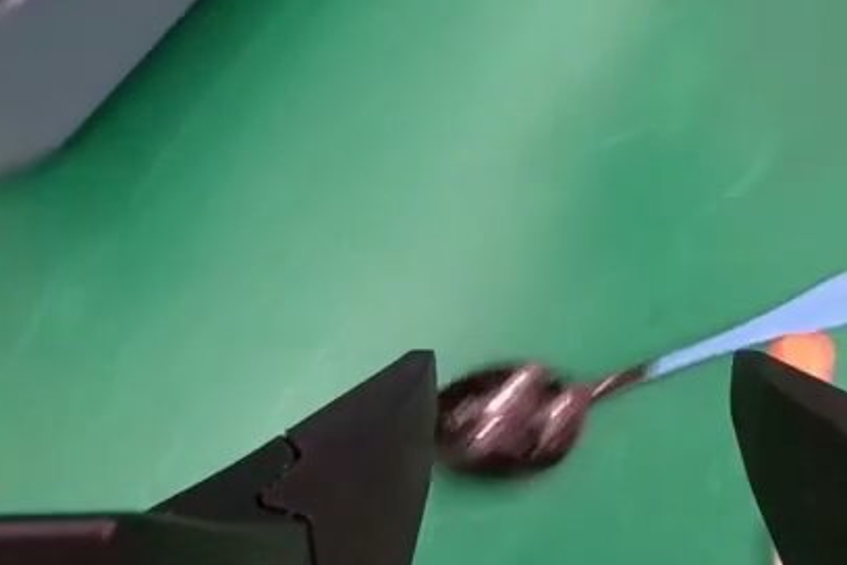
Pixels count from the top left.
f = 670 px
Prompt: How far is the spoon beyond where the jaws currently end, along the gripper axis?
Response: around 8.9 cm

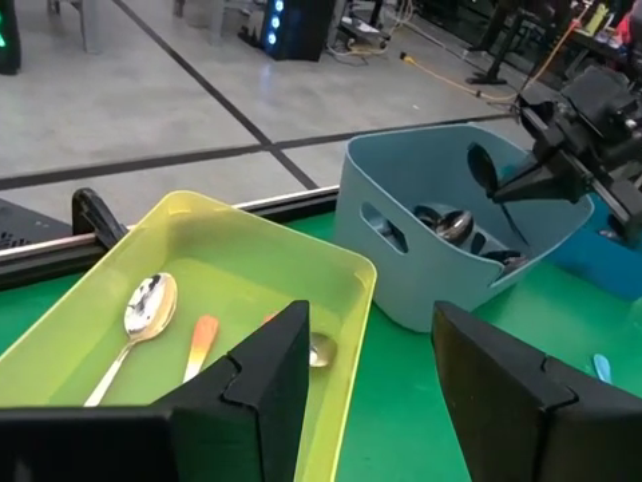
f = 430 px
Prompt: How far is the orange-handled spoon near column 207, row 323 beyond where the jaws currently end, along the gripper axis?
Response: around 20.6 cm

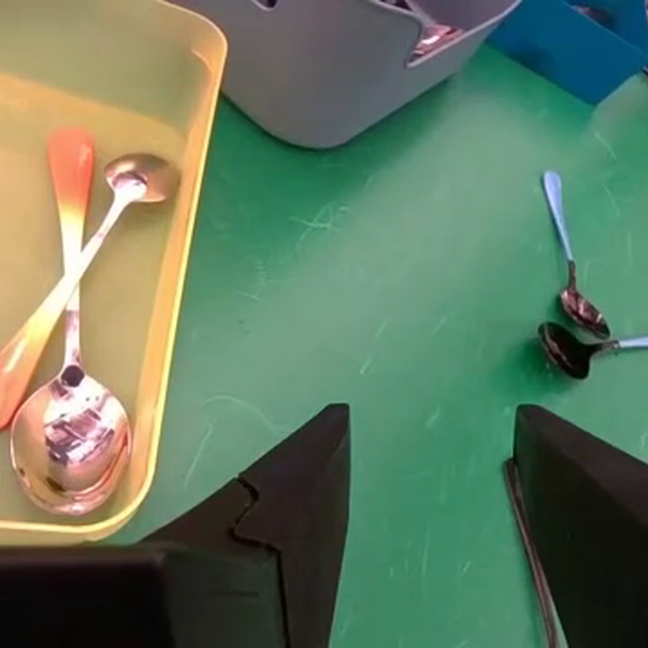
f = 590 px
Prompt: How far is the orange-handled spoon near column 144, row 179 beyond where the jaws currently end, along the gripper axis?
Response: around 20.2 cm

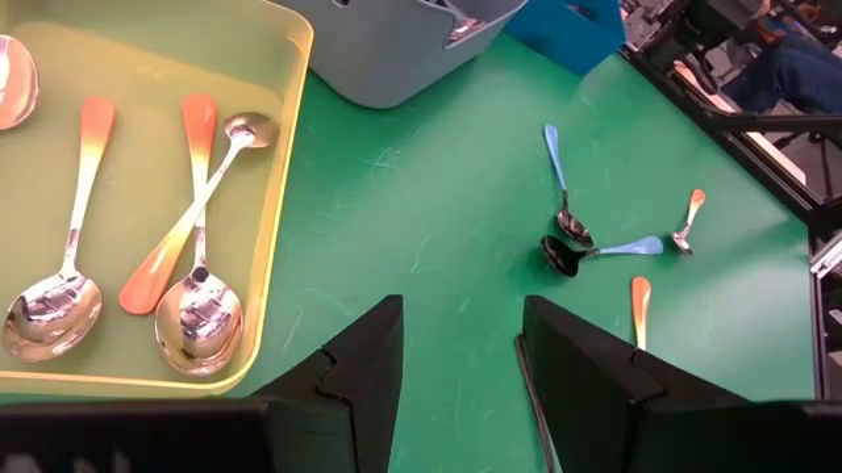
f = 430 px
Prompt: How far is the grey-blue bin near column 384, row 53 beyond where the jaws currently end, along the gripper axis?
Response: around 23.8 cm

